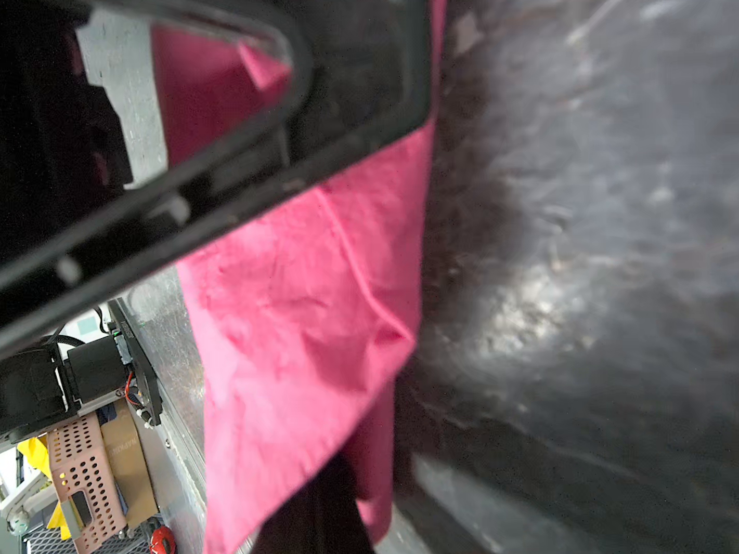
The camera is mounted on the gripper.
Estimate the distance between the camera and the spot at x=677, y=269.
Estimated at 4.3 centimetres.
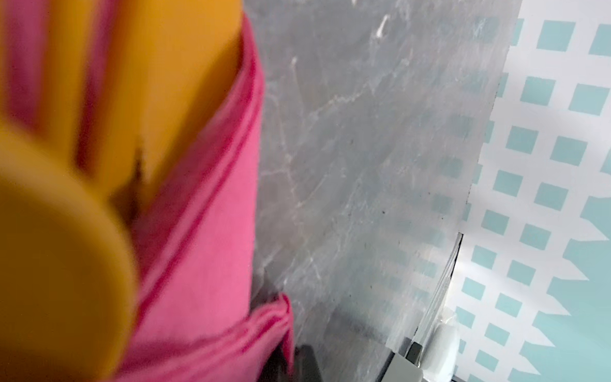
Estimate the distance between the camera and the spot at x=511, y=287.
Estimated at 54.5 centimetres.
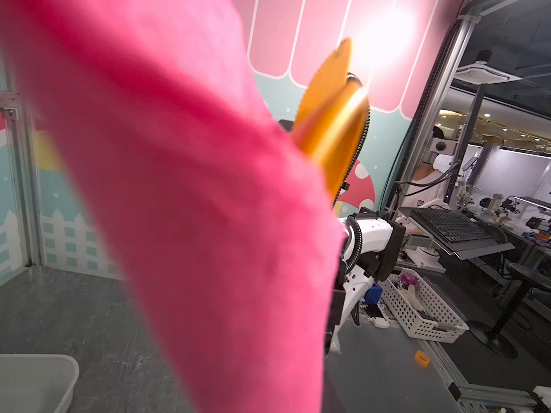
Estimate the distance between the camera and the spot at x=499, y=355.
Estimated at 187.5 centimetres.
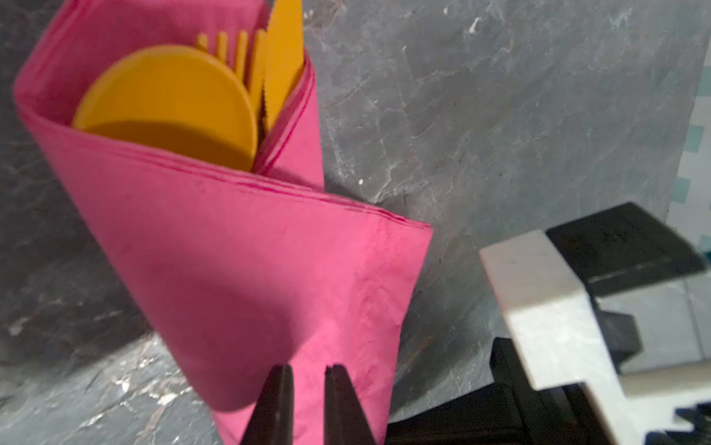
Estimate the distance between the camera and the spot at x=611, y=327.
Estimated at 9.6 centimetres.
